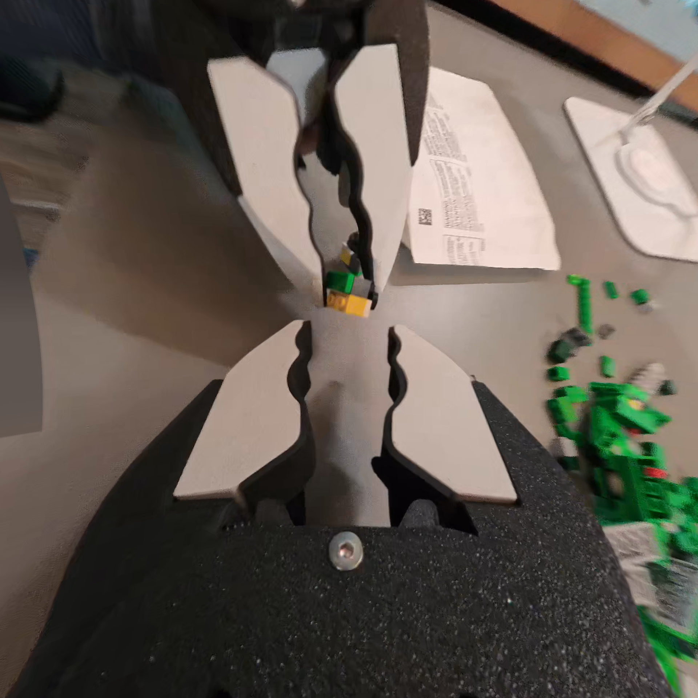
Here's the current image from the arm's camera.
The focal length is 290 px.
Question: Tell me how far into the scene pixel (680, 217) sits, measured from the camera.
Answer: 34 centimeters

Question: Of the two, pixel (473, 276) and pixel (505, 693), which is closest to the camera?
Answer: Pixel (505, 693)

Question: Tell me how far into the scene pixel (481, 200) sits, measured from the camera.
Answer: 21 centimeters

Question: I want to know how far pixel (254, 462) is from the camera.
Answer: 7 centimeters

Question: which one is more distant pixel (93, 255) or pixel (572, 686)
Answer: Pixel (93, 255)

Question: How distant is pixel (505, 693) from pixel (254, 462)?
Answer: 5 centimeters

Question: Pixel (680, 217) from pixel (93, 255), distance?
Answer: 55 centimeters

